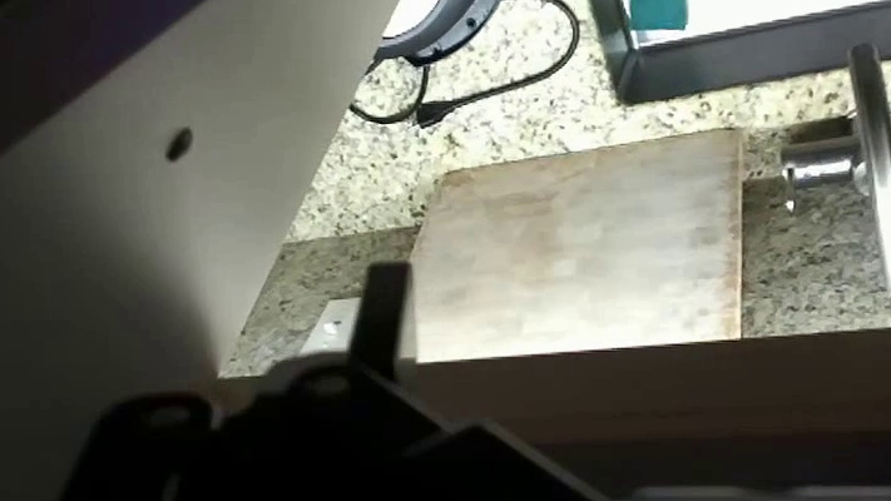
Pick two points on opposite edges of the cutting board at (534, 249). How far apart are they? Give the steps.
Real size ≈ 37.3 cm
Edges: (412, 259), (739, 233)
Apparent size = √((739 − 412)² + (259 − 233)²) = 328 px
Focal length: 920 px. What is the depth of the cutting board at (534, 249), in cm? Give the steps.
Distance from the camera = focal length × real size ÷ apparent size = 920 × 37.3 ÷ 328 = 104.6 cm
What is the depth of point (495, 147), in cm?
115.0
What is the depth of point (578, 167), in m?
1.099
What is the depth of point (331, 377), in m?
0.115
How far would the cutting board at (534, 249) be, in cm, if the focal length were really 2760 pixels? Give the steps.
Distance from the camera = focal length × real size ÷ apparent size = 2760 × 37.3 ÷ 328 = 313.9 cm
